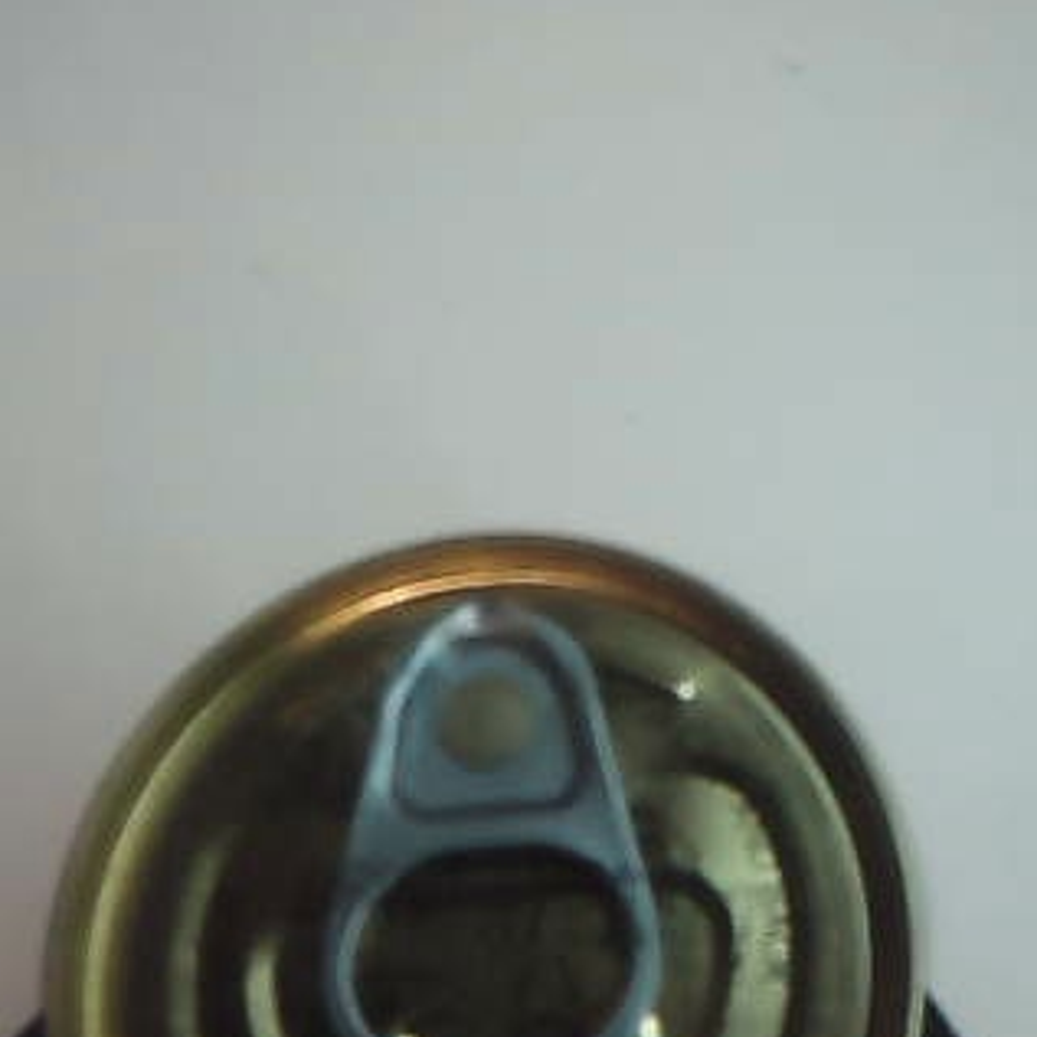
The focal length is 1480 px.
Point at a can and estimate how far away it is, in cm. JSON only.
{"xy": [482, 914], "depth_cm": 9.4}
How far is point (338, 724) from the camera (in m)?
0.100
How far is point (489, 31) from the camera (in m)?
0.229
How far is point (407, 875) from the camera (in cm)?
9.5
